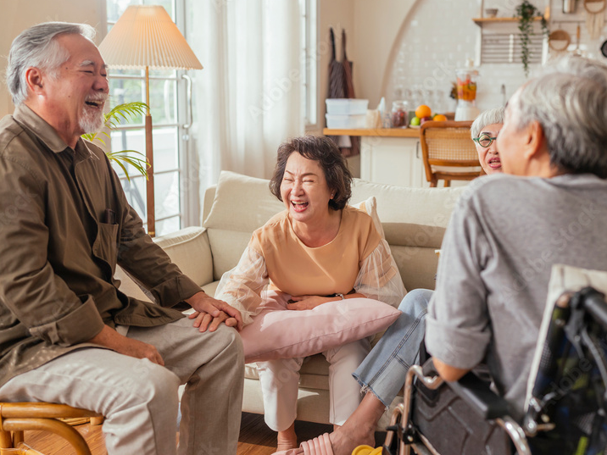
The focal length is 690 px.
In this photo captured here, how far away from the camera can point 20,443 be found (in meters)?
1.93

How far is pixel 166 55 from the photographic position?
120 inches

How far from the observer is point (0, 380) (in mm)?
1588

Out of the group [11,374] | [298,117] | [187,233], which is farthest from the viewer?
[298,117]

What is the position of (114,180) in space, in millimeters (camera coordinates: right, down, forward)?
(-526, -129, 1961)

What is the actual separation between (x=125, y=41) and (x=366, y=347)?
1707mm

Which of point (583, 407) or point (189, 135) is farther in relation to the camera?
point (189, 135)

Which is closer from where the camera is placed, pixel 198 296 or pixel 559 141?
pixel 559 141

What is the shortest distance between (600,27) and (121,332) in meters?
5.80

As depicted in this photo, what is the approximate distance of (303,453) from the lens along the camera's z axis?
2.06 metres

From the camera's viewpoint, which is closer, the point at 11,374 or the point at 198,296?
the point at 11,374

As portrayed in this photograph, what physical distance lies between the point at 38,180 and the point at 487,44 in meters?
5.68

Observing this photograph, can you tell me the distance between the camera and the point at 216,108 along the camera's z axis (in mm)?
4357

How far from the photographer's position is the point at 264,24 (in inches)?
197

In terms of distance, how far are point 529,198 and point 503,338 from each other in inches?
9.3

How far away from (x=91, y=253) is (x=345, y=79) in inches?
192

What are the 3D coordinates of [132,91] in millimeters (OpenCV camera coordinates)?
(-986, -790, 4083)

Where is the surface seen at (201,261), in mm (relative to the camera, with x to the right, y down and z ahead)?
(-428, 143, 2931)

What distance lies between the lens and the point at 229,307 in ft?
6.48

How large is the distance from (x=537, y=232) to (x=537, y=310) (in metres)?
0.13

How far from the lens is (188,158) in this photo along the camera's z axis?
4559 millimetres

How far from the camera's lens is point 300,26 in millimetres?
5336

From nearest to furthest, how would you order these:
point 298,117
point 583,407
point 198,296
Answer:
point 583,407, point 198,296, point 298,117
